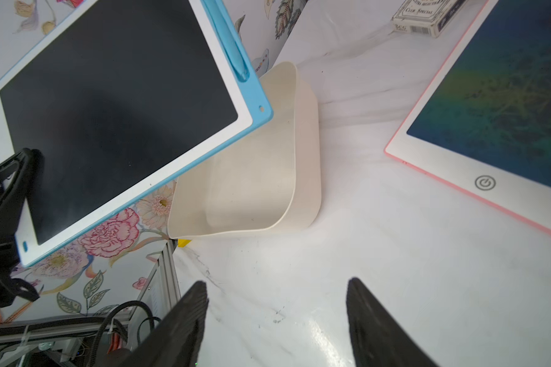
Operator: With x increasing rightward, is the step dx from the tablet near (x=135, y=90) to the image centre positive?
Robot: Yes
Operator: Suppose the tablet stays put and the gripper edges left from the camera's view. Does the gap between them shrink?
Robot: Yes
